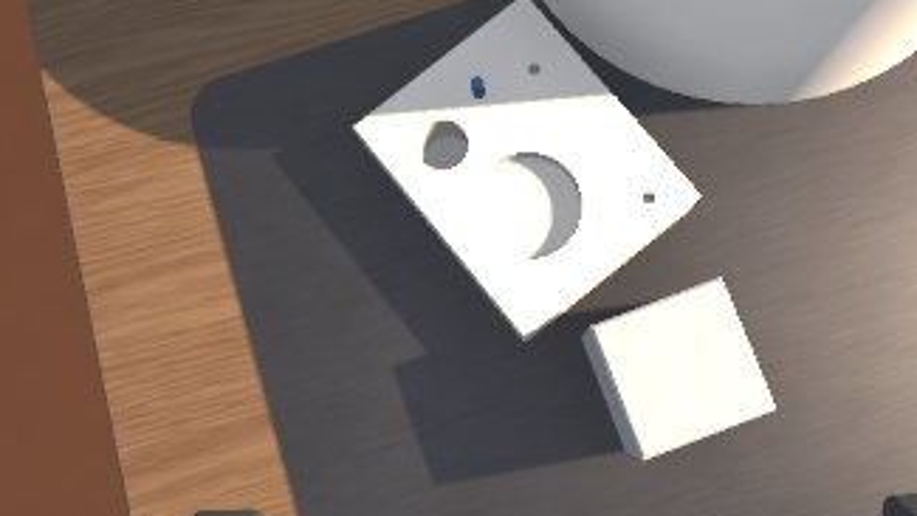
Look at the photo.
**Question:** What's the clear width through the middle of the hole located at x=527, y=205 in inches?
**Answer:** 1.6 inches.

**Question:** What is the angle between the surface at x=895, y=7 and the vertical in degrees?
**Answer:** 0°.

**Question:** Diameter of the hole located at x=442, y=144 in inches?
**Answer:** 0.8 inches.

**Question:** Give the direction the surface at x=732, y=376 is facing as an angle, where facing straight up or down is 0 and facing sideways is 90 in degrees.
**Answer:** 0°.

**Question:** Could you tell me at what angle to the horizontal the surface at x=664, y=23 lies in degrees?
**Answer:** 90°.

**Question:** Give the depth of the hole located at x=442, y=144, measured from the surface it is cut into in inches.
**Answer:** 0.7 inches.

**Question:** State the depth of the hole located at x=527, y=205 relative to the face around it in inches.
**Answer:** 0.3 inches.

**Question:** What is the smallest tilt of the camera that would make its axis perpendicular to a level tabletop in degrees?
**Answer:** 12°.

